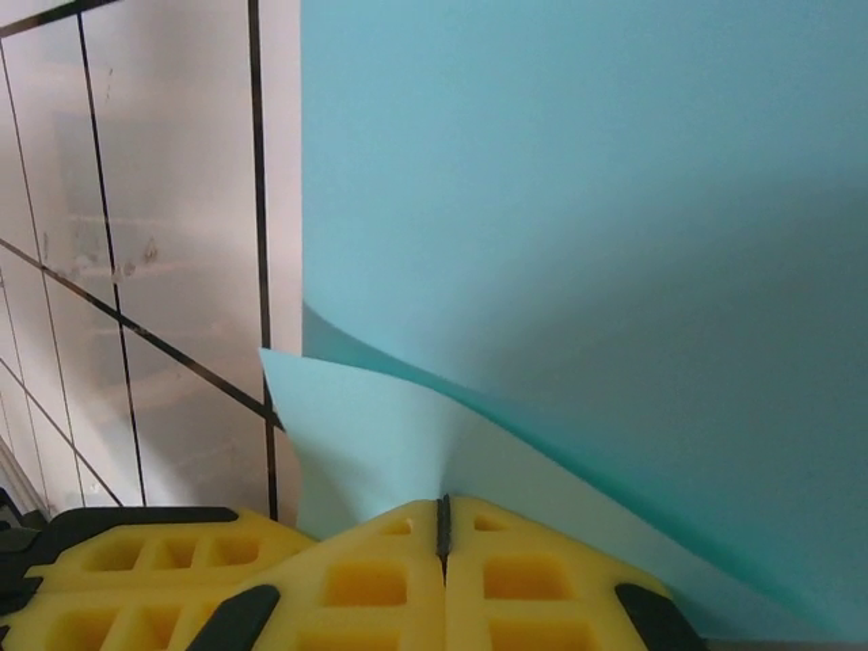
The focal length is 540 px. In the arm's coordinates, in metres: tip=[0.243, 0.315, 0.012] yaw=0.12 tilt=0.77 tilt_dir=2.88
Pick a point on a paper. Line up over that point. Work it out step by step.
Paper: pixel (381, 441)
Going straight down, the gripper lands at: (457, 521)
Gap right in the picture ≈ -0.018 m
Gap up in the picture ≈ 0.011 m
Picture right, in the arm's axes = (cos(yaw), sin(yaw)) = (cos(0.12), sin(0.12)) = (0.993, 0.120)
Picture up, in the arm's axes = (-sin(yaw), cos(yaw)) = (-0.120, 0.993)
Move = gap right × picture right + gap up × picture up = -0.018 × (0.993, 0.120) + 0.011 × (-0.120, 0.993) = (-0.019, 0.009) m
Goal = tip + move = (0.243, 0.315) + (-0.019, 0.009) = (0.224, 0.324) m
Distance to move = √((-0.019)² + 0.009²) = 0.021 m
Lined up before moving (within 0.02 m)? 0.021 ≥ 0.02, so no
